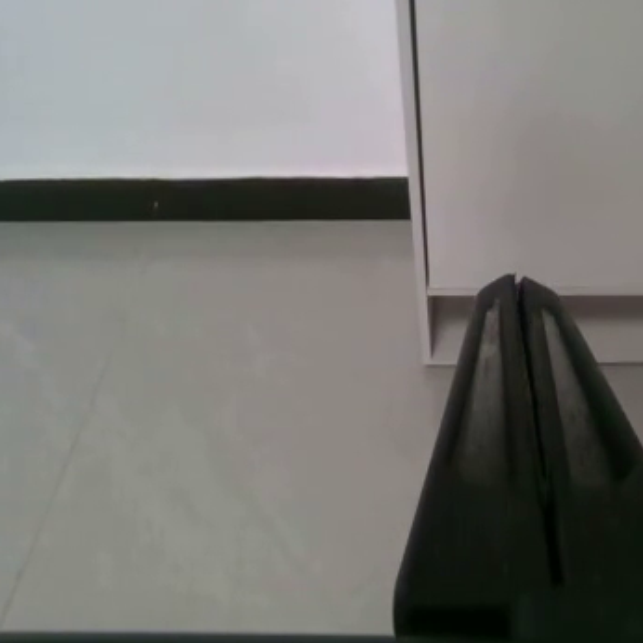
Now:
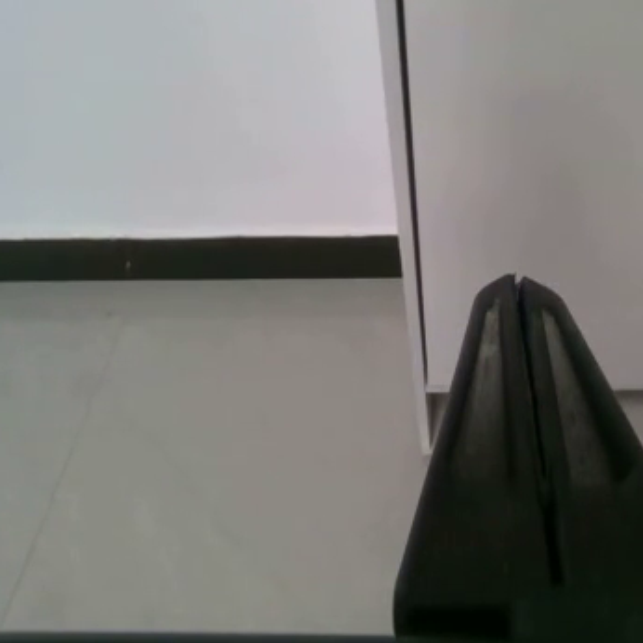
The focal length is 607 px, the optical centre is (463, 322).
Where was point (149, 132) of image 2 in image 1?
[180, 76]
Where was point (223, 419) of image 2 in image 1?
[245, 337]
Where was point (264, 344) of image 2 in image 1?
[281, 275]
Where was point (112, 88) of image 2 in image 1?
[149, 34]
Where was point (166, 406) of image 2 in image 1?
[193, 326]
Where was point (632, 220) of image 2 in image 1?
[602, 119]
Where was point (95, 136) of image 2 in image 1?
[132, 80]
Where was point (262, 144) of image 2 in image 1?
[281, 87]
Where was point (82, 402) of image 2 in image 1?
[117, 323]
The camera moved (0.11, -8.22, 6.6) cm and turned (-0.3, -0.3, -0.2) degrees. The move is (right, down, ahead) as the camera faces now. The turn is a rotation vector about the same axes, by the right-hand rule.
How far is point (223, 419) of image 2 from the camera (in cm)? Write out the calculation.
In image 1: (245, 337)
Lens distortion: small
Corrected for the turn = (245, 337) rotated by (0.3, 0.3, 0.2) degrees = (249, 333)
Parallax in y = 333 − 419 = -86 px
Pixels from centre = 333 − 322 = 11 px
Depth = (focal length × move down − pixels from centre × move ahead) ÷ parallax = (607 × (-8.22) − 11 × 6.6) ÷ (-86) = (-4989.54 − 72.6) ÷ (-86) = -5062.14 ÷ (-86) = 58.9 cm
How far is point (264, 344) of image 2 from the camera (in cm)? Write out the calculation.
In image 1: (281, 275)
Lens distortion: small
Corrected for the turn = (281, 275) rotated by (0.3, 0.3, 0.2) degrees = (285, 271)
Parallax in y = 271 − 344 = -73 px
Pixels from centre = 271 − 322 = -51 px
Depth = (focal length × move down − pixels from centre × move ahead) ÷ parallax = (607 × (-8.22) − (-51) × 6.6) ÷ (-73) = (-4989.54 − (-336.6)) ÷ (-73) = -4652.94 ÷ (-73) = 63.7 cm
